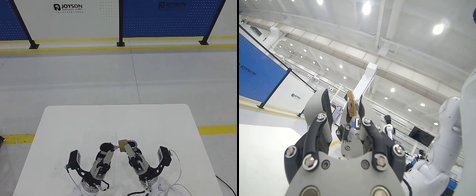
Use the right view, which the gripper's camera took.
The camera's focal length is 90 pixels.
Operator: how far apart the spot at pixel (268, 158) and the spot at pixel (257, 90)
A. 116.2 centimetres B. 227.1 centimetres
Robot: B
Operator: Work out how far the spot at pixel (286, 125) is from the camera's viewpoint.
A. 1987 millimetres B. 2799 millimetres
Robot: A
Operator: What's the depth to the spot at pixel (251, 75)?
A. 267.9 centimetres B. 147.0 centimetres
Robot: B
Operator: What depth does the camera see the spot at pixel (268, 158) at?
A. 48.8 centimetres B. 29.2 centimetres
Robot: B
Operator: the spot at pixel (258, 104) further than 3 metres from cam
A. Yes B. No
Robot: B
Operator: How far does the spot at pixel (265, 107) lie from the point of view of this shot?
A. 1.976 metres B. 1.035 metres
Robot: A
